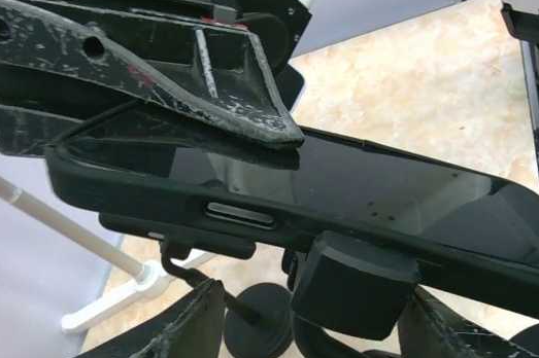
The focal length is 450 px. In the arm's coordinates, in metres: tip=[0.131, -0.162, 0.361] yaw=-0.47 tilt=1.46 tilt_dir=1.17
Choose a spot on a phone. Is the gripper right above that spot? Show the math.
Phone: pixel (144, 165)
Where the gripper would land: (308, 294)
Error right in the picture ~ -0.009 m
Error up in the picture ~ 0.009 m
Picture right, in the arm's axes = (cos(yaw), sin(yaw)) = (cos(-0.47), sin(-0.47)) = (0.892, -0.453)
Picture up, in the arm's axes = (-sin(yaw), cos(yaw)) = (0.453, 0.892)
Move = error right * picture right + error up * picture up = -0.009 * (0.892, -0.453) + 0.009 * (0.453, 0.892) = (-0.004, 0.012) m
Goal = tip + move = (0.131, -0.162) + (-0.004, 0.012) = (0.127, -0.150) m
Length of the move = sqrt((-0.004)**2 + 0.012**2) = 0.013 m
Lined up (within 0.02 m)? 0.013 < 0.02, so yes
